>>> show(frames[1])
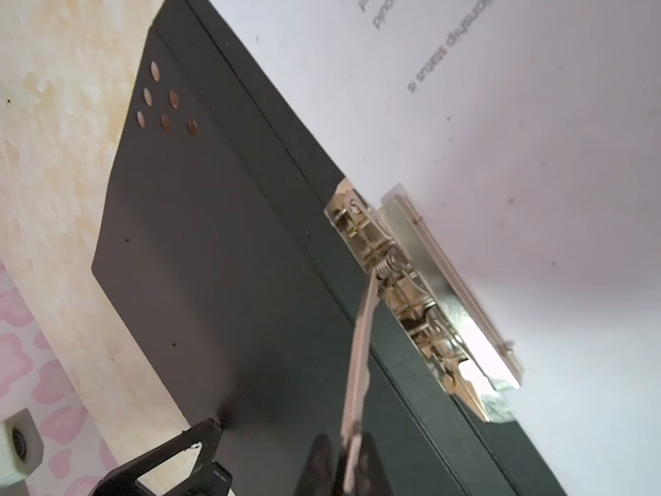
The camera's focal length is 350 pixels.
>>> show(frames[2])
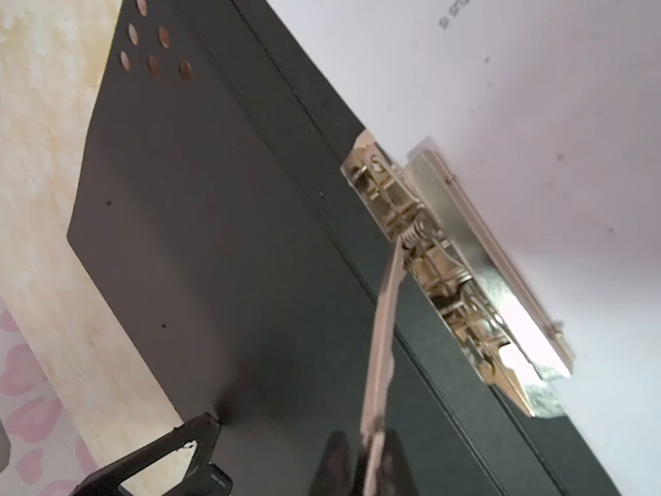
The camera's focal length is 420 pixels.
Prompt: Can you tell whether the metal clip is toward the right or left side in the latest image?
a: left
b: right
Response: b

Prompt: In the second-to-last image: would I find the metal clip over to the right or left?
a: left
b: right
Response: b

